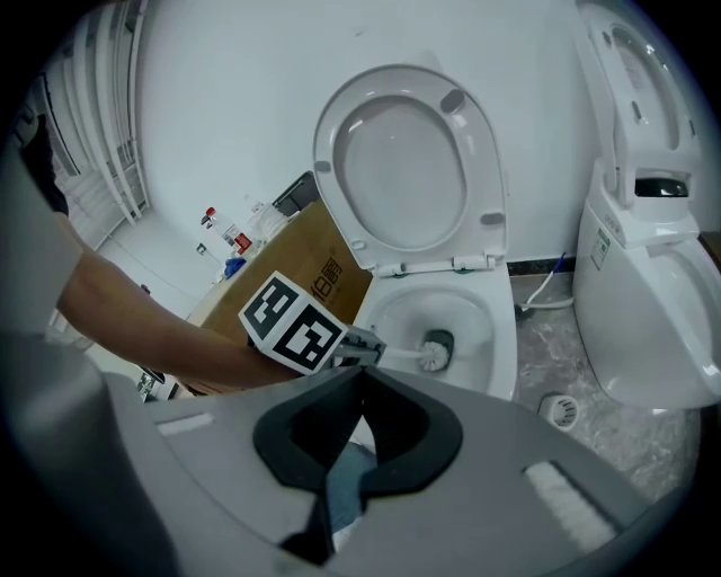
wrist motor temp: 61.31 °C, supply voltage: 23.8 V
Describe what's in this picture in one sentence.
A wide-angle wrist view of a bathroom-like room where a gripper with black-and-white square markers holds a brush in an open toilet, with a cardboard box on one side and another toilet on the other.
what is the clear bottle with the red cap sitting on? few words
On the cardboard box
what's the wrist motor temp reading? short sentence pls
The wrist motor temperature is 61.31 °C.
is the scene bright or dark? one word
Bright
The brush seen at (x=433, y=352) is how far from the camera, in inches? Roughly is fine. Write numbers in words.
sixteen inches
